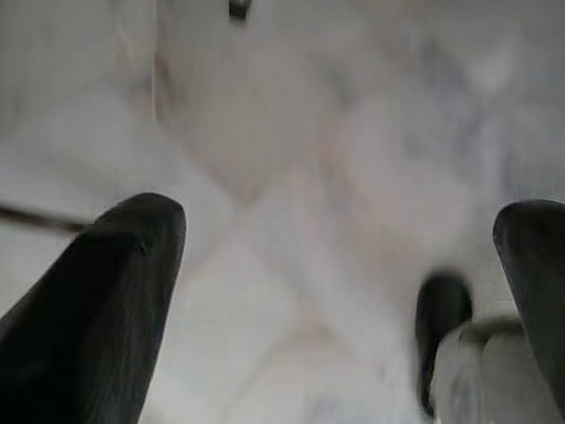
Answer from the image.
is the spot at <131, 249> more distant from the lens than the spot at <181, 380> no
From this vantage point, how far off is the spot at <420, 329>, in cm? Round it. Number only. 61
If I drew a straight line from the spot at <356, 328> to the spot at <181, 380>, how long would it be, in cm? Round it. Number only. 25
Guess how far the spot at <187, 188> is from the lens. [cm] Round it. Number only. 65
Give the depth of the spot at <346, 1> relative to the camera. [cm] Round it. Number only. 60
How far does the spot at <356, 328> lie from the point of view of this shot, in cm? Round it. Number only. 64
How far would I have to move to get from the spot at <420, 329> to the spot at <346, 1> in a straight line, in cm? Round it. Number only. 43
